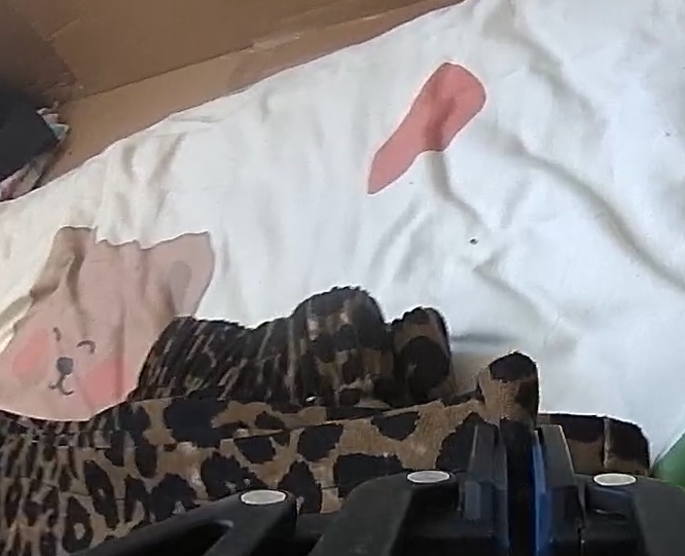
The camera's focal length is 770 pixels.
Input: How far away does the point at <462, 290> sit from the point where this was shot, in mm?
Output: 295 mm.
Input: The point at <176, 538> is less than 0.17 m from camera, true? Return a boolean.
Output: True
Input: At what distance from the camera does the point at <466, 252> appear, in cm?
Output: 30.6 cm.
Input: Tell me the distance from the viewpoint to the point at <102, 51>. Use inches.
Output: 28.9 in.
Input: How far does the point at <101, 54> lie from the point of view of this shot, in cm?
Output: 73.9 cm.
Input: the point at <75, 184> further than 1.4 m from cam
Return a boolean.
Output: False
